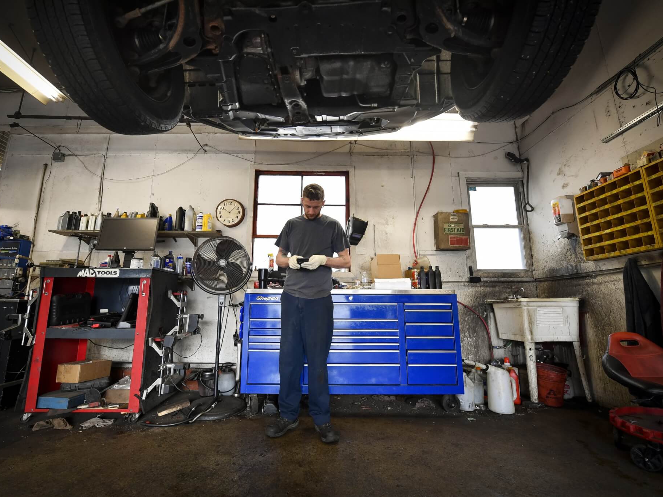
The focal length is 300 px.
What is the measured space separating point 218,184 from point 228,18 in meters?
2.72

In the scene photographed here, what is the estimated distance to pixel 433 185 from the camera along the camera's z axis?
12.3ft

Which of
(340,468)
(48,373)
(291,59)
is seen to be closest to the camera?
(291,59)

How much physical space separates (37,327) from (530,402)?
3940 millimetres

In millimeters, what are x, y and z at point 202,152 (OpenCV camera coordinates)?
(-1587, -1176, 3625)

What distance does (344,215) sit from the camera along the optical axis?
141 inches

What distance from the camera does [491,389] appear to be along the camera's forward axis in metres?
2.46

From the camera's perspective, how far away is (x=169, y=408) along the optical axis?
216cm

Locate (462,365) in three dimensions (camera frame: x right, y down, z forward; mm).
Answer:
(1129, 1019, 2682)

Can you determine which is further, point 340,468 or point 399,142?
point 399,142

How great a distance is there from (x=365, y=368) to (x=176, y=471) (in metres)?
1.43

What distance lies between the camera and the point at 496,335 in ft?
10.9

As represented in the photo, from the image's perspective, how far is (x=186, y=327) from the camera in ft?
9.04

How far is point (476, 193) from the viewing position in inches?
150

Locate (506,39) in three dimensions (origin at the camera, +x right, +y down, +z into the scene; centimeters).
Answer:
(60, -72, 107)

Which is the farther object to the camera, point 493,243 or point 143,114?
point 493,243

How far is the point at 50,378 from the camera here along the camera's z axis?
227 centimetres

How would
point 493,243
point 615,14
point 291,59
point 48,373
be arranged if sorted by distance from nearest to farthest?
1. point 291,59
2. point 48,373
3. point 615,14
4. point 493,243

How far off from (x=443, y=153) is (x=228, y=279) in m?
3.00

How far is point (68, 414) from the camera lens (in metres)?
2.07

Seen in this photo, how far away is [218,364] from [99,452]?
111 centimetres

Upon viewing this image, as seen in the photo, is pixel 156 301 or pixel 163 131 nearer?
pixel 163 131

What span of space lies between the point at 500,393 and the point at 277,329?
181cm
